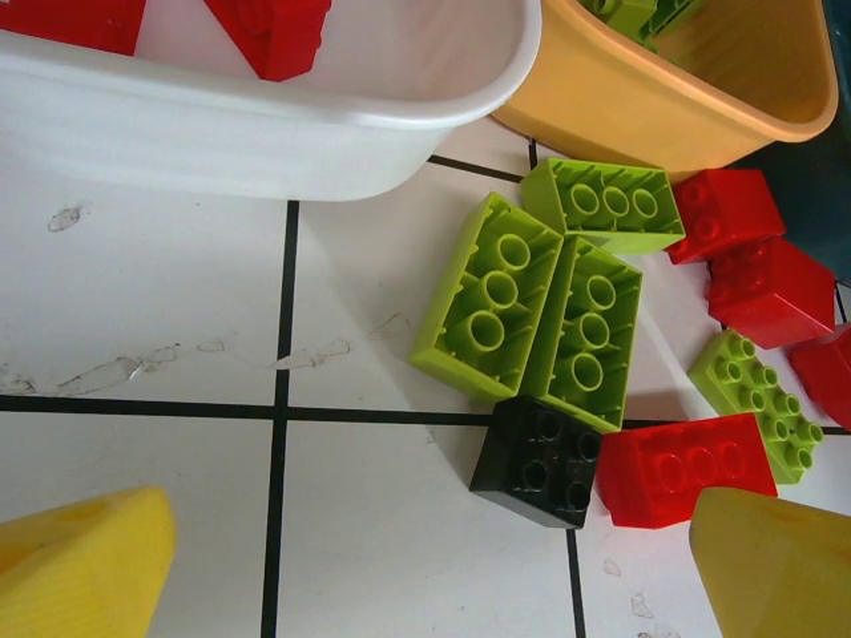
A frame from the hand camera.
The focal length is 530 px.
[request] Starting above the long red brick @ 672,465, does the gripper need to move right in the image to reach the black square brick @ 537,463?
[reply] no
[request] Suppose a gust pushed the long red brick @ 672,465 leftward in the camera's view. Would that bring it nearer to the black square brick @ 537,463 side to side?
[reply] yes
